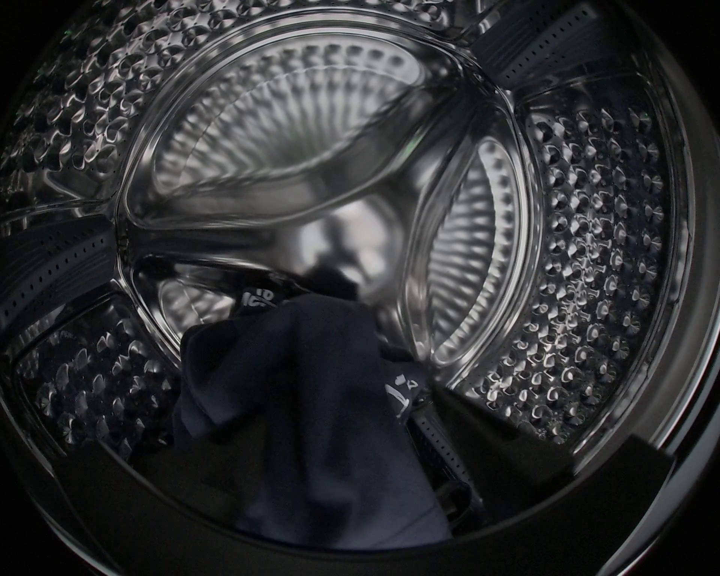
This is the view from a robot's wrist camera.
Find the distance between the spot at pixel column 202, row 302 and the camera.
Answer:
Somewhere near 0.164 metres.
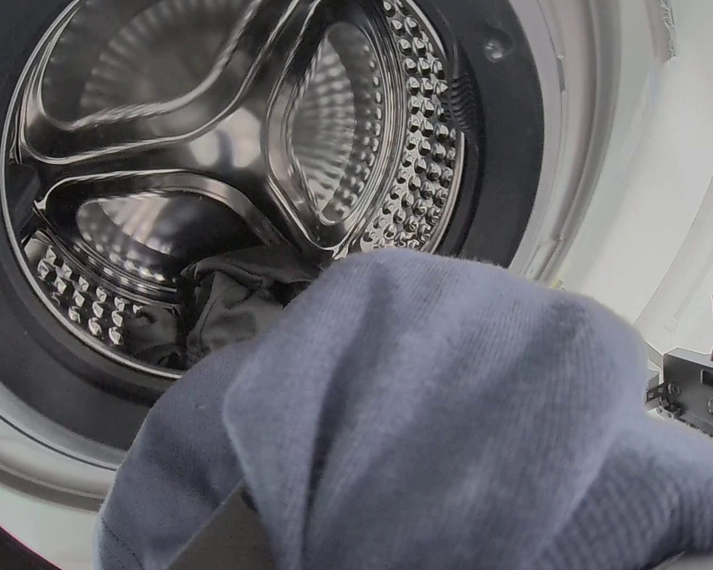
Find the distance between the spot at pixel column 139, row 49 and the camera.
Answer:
Somewhere near 0.198 metres.
